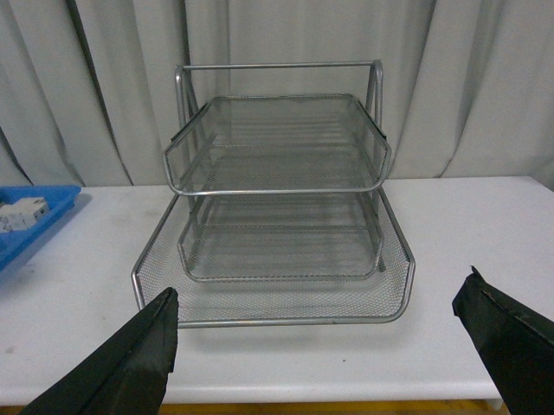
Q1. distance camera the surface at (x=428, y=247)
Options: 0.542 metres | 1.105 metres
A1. 0.542 metres

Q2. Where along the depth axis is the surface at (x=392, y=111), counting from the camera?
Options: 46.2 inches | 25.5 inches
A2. 25.5 inches

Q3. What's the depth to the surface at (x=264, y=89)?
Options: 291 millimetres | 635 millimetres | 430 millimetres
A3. 635 millimetres

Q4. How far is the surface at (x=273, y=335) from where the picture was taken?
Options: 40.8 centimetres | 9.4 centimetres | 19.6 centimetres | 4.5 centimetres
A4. 40.8 centimetres

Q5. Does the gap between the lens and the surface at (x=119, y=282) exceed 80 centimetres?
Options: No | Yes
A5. No

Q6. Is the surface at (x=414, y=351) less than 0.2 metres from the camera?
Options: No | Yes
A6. No

